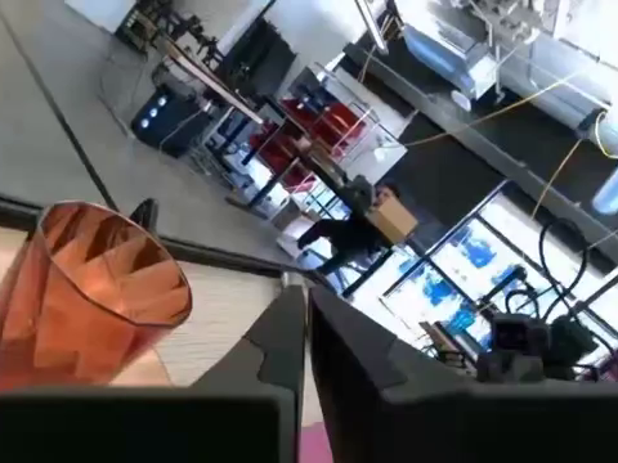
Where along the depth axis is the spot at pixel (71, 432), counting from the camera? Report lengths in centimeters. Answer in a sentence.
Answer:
The distance between the lens and the spot at pixel (71, 432) is 3.2 cm.
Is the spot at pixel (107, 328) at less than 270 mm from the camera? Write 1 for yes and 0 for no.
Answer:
1
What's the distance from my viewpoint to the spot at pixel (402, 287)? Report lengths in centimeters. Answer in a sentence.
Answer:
In camera coordinates, the spot at pixel (402, 287) has a depth of 368.9 cm.
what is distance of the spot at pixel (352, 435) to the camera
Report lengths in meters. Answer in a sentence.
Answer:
The spot at pixel (352, 435) sits 0.072 m from the camera.
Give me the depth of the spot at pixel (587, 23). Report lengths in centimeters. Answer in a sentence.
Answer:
The depth of the spot at pixel (587, 23) is 296.1 cm.
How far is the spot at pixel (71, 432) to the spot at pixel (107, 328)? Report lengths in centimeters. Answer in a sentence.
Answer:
The segment joining the spot at pixel (71, 432) and the spot at pixel (107, 328) has a length of 16.9 cm.
